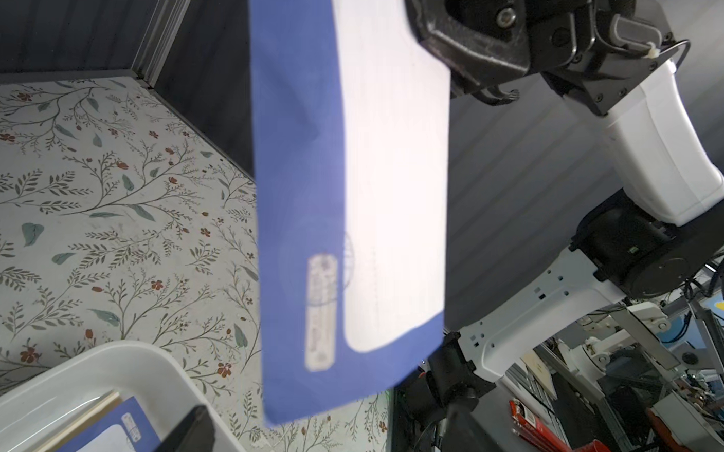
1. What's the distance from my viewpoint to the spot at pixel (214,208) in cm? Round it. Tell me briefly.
Depth: 56 cm.
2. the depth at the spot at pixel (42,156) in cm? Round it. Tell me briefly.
Maybe 39 cm.
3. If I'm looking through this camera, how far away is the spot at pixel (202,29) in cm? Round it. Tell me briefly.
About 67 cm from the camera.
